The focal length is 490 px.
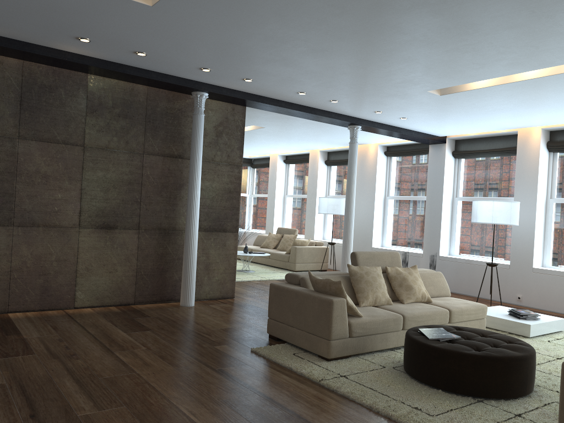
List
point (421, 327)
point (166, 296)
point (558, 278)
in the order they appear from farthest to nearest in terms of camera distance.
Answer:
point (558, 278) > point (166, 296) > point (421, 327)

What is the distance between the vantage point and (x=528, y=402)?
12.2 ft

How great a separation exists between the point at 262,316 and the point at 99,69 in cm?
360

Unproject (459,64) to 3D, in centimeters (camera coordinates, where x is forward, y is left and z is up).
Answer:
(508, -185, 153)

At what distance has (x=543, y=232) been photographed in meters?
8.32

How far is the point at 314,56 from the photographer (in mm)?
5121

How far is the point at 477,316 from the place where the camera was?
18.9 feet

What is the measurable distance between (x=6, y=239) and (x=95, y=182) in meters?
1.18

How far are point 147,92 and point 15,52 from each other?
64.2 inches

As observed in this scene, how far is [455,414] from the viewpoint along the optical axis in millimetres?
3387

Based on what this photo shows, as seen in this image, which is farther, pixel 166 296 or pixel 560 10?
pixel 166 296

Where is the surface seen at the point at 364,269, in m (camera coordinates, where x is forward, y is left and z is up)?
(5.43, -0.92, -0.65)

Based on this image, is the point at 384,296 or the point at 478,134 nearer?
the point at 384,296

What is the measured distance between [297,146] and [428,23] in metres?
8.07

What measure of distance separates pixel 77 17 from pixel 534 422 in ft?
16.1

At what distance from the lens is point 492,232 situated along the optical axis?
9.11 m

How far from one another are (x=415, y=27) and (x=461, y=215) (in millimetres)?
6196

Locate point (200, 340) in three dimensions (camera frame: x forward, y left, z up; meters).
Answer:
(4.96, 0.82, -1.31)

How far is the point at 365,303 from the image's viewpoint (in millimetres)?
5198

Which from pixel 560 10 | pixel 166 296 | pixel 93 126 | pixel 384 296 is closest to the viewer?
pixel 560 10

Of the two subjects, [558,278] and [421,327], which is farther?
[558,278]

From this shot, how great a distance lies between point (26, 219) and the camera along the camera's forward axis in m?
5.66

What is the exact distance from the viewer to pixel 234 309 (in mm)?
6554
